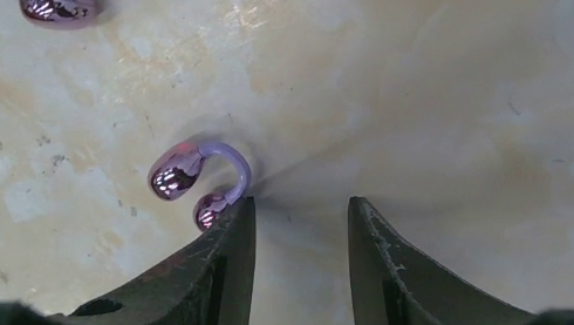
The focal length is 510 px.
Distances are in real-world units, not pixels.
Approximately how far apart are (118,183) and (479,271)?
0.376ft

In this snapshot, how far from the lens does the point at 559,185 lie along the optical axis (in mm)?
141

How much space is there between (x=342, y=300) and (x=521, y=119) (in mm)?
78

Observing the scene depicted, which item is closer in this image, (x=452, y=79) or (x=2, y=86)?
(x=452, y=79)

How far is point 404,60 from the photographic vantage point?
0.136 m

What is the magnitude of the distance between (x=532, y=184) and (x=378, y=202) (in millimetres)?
44

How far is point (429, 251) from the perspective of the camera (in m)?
0.153

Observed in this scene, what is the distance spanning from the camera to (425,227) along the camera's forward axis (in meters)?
0.151

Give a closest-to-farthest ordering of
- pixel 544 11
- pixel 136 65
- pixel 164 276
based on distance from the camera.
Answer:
pixel 164 276, pixel 544 11, pixel 136 65

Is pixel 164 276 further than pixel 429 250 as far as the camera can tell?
No

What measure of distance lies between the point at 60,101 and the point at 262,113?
0.062 m

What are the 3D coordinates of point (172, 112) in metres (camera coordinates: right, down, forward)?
(-0.033, -0.015, 0.151)

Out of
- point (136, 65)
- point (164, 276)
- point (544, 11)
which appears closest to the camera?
point (164, 276)

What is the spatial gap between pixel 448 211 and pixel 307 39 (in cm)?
6.5

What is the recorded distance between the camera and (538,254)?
14.8 cm

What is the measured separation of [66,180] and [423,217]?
0.112 meters

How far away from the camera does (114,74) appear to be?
0.492 feet

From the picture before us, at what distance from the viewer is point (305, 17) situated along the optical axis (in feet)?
0.448

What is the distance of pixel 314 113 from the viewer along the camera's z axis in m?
0.145

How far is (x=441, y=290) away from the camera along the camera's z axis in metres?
0.082

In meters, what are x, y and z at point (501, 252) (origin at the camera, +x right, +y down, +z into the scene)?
(0.065, 0.027, 0.150)

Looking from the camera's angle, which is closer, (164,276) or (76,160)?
(164,276)

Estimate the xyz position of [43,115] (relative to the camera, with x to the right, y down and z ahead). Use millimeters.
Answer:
(-74, -14, 158)
